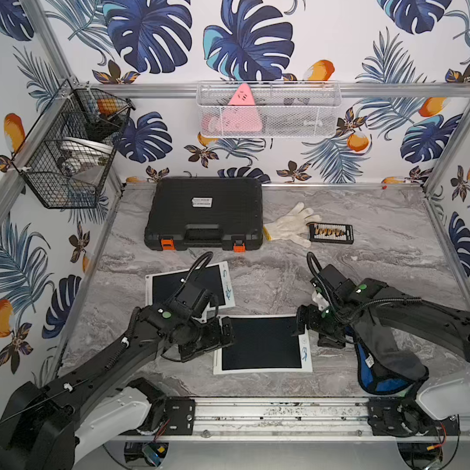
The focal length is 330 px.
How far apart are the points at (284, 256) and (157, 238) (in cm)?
40.0
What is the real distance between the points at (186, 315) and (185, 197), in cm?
53.8
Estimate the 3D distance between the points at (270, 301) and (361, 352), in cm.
27.5
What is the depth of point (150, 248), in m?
1.05
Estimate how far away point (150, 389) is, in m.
0.68
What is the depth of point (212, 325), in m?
0.75
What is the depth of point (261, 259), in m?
1.04
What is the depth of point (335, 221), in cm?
114.2
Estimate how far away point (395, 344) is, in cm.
85.2
